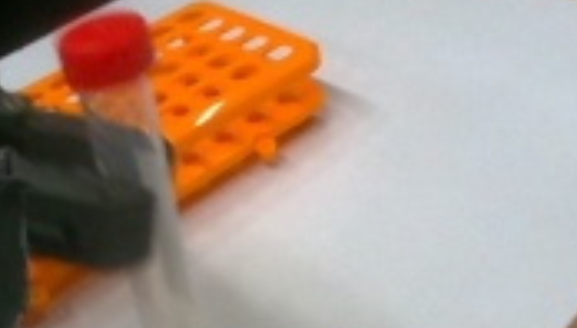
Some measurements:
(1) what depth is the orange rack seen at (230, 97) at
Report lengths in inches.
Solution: 14.3
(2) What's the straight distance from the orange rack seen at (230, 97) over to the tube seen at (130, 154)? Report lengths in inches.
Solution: 7.8
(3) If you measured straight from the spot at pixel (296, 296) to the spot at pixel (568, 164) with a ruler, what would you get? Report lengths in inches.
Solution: 5.7
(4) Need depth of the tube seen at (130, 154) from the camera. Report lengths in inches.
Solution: 6.6
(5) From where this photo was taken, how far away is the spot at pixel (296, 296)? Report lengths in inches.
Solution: 12.4
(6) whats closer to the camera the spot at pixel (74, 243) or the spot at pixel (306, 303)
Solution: spot at pixel (74, 243)
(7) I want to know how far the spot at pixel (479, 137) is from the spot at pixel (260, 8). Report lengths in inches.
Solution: 9.4
